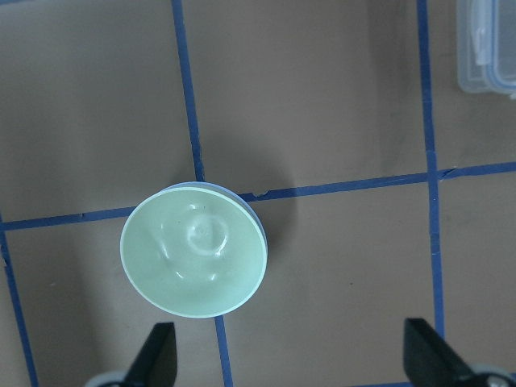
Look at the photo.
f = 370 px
Q: What's the spacing between the jaw tips and the green bowl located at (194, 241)?
A: about 25.9 cm
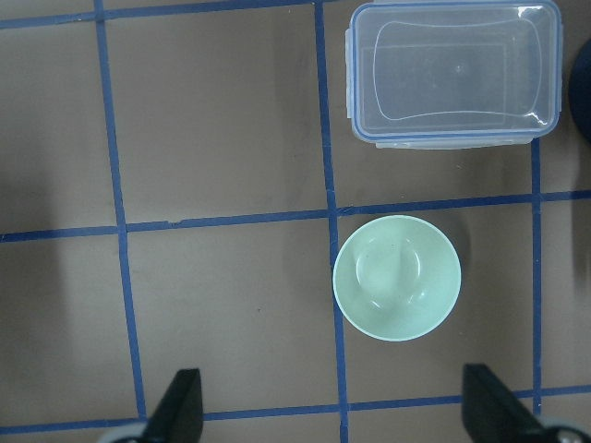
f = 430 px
Q: What's the spacing between the jaw tips and the green bowl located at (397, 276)?
A: about 35.1 cm
